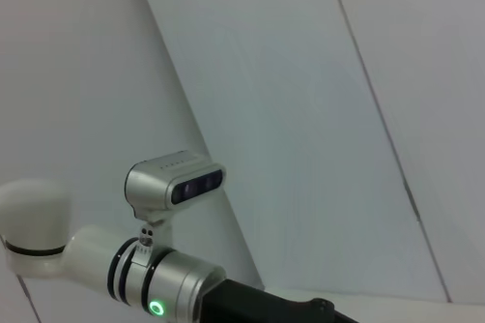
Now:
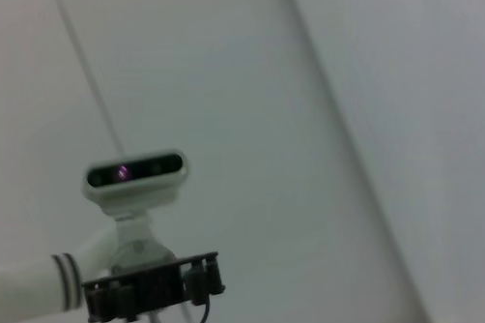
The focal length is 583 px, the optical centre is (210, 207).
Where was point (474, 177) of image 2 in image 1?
[299, 148]
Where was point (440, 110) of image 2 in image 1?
[267, 86]
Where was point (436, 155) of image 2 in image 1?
[266, 128]
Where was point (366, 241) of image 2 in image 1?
[209, 211]
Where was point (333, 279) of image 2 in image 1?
[180, 249]
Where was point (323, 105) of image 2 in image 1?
[164, 79]
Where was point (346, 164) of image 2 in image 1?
[188, 138]
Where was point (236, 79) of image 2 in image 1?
[74, 51]
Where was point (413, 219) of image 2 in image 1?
[250, 188]
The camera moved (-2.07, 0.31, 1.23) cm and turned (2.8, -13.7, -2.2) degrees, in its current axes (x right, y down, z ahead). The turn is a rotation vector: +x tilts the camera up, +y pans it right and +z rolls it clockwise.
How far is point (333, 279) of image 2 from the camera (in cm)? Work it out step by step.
Same point in image 1: (180, 249)
Lens distortion: small
With the camera's turn undone = (180, 249) rotated by (-2.8, 13.7, 2.2) degrees = (319, 280)
Parallax in x = 319 − 333 = -14 px
Pixels from centre = 319 − 210 = 109 px
Depth = (focal length × move right − pixels from centre × move ahead) ÷ parallax = (583 × (-2.07) − 109 × 1.23) ÷ (-14) = (-1206.81 − 134.07) ÷ (-14) = -1340.88 ÷ (-14) = 95.8 cm
